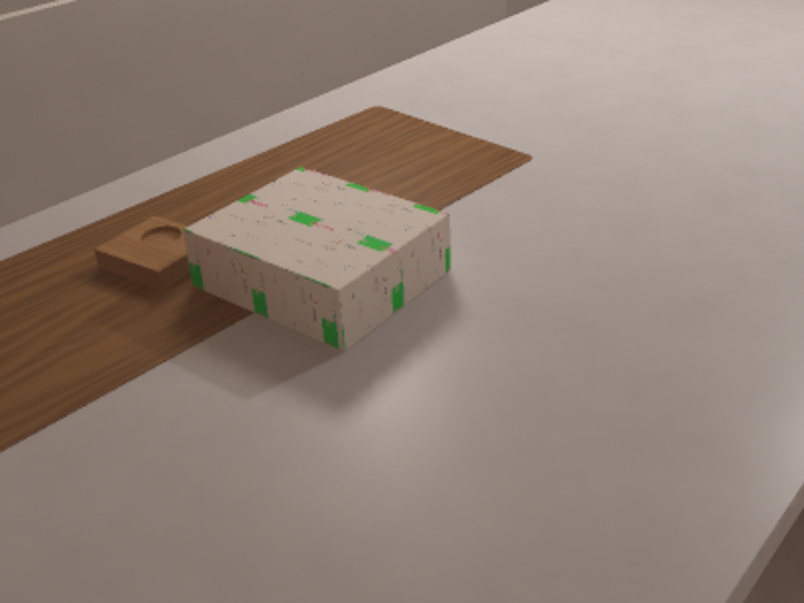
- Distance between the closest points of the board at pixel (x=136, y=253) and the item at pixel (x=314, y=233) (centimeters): 1.9
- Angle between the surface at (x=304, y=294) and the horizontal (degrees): 90
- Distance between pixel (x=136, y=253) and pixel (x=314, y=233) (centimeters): 17.7
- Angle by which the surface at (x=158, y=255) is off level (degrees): 3
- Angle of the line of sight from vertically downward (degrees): 57
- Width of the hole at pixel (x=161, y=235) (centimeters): 3.7
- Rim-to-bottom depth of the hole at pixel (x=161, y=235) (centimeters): 0.6
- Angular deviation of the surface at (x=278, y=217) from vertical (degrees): 90
